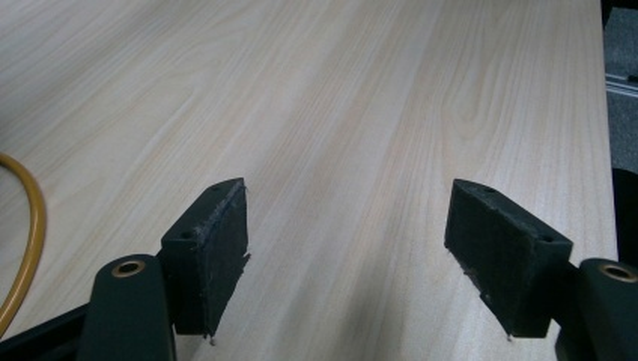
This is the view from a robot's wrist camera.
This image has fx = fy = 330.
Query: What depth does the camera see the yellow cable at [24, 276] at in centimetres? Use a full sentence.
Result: Measured from the camera, the yellow cable at [24, 276] is 14.0 centimeters away.
